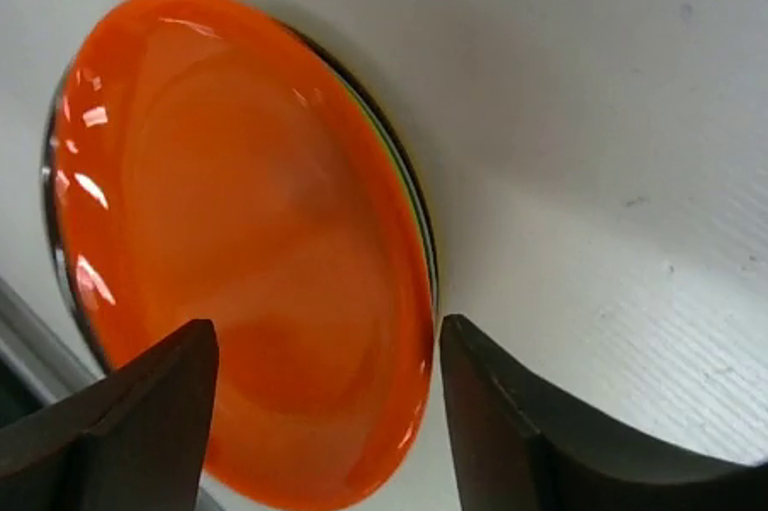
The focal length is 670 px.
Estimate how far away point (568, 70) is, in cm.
16.4
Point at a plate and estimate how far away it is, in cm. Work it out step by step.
Position in the image: (237, 247)
Endpoints: (72, 62), (420, 427)
Size in pixels = √((420 − 72)² + (427 − 62)²) = 504 px
Physical size ≈ 14.4 cm
Distance = focal length × physical size / size in pixels = 670 × 14.4 / 504 = 19.1 cm
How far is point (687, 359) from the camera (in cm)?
17.0
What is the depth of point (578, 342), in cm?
18.3
